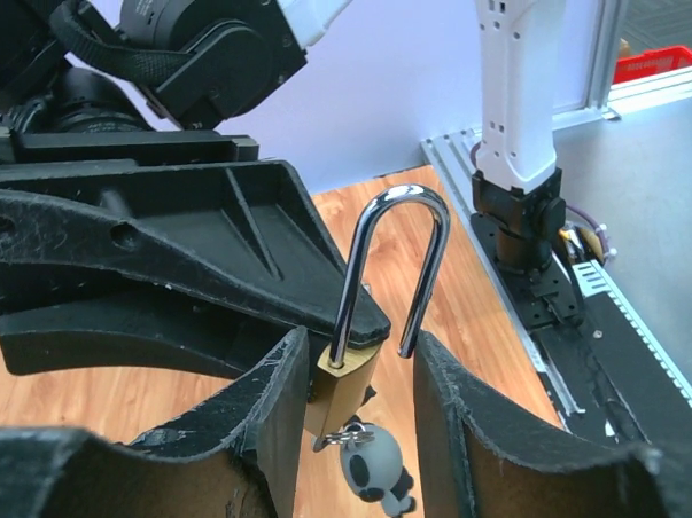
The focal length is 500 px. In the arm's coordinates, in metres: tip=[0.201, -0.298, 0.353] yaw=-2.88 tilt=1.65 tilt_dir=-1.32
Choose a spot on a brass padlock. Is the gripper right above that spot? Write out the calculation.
Brass padlock: pixel (344, 366)
Going straight down, the gripper lands at: (361, 337)
Error right in the picture ≈ -0.005 m
Error up in the picture ≈ -0.009 m
Picture right, in the arm's axes = (cos(yaw), sin(yaw)) = (cos(-2.88), sin(-2.88)) = (-0.966, -0.259)
Picture up, in the arm's axes = (-sin(yaw), cos(yaw)) = (0.259, -0.966)
Move = error right × picture right + error up × picture up = -0.005 × (-0.966, -0.259) + (-0.009) × (0.259, -0.966) = (0.002, 0.010) m
New position = tip + move = (0.201, -0.298) + (0.002, 0.010) = (0.203, -0.288) m
Length of the move = √(0.002² + 0.010²) = 0.010 m
Lined up (within 0.02 m)? 0.010 < 0.02, so yes
